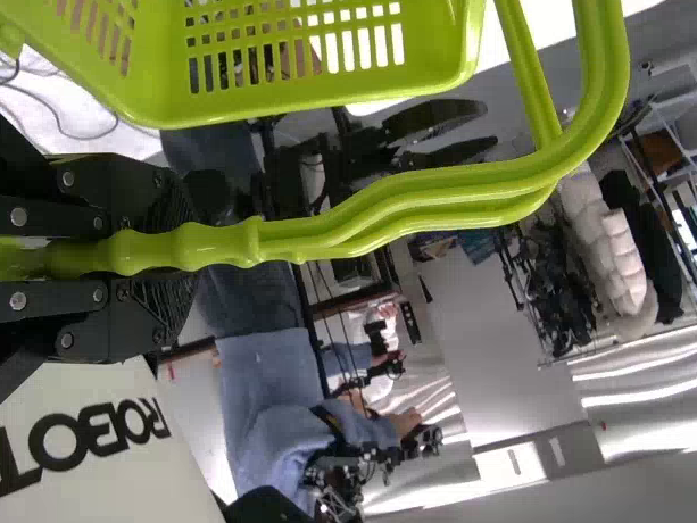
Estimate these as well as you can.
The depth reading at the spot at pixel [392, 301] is 2.0 m.
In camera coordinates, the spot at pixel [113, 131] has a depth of 1.7 m.
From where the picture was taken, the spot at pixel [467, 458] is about 3.6 m away.
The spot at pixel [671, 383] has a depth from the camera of 3.2 m.
